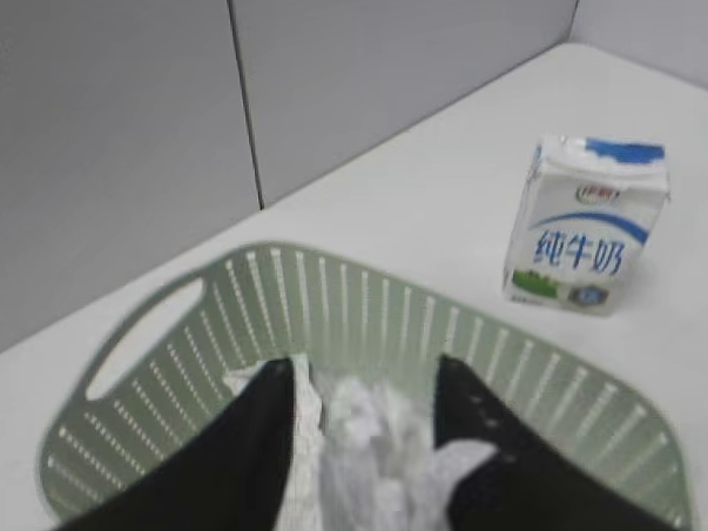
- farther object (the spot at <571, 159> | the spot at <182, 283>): spot at <571, 159>
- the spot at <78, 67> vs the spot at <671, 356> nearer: spot at <78, 67>
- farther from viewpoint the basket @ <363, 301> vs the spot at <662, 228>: spot at <662, 228>
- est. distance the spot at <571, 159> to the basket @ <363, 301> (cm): 13.2
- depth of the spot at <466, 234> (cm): 41.2
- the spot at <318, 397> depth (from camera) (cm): 31.5
